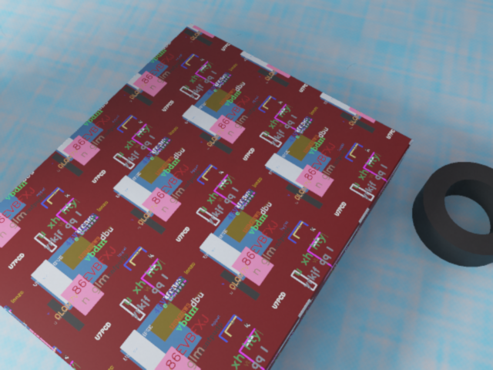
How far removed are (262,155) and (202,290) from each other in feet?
0.240

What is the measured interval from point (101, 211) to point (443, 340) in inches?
7.02

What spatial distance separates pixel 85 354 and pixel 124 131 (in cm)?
10.9

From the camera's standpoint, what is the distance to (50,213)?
216 mm

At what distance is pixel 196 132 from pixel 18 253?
0.101m

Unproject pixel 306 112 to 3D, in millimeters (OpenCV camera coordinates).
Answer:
(31, -38, 243)

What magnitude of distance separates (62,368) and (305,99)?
0.182 metres

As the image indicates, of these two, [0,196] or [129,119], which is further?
[0,196]

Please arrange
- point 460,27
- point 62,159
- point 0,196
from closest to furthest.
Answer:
point 62,159 → point 0,196 → point 460,27

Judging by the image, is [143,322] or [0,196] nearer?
[143,322]

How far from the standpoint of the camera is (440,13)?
1.109 ft

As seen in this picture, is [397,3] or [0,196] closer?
[0,196]

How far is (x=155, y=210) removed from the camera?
8.54 inches

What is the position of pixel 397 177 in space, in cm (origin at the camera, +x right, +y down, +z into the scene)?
(8.9, -0.4, 27.4)

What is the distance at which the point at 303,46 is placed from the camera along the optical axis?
32.3 centimetres

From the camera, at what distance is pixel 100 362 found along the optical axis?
185mm

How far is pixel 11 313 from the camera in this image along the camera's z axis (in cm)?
19.5

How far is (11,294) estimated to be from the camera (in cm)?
19.8

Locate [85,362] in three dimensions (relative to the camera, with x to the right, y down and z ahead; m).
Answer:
(-0.064, 0.071, 0.185)

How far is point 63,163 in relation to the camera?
22.9 cm

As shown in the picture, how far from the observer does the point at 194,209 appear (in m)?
0.217

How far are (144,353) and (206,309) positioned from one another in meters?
0.030

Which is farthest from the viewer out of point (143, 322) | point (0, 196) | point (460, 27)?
point (460, 27)
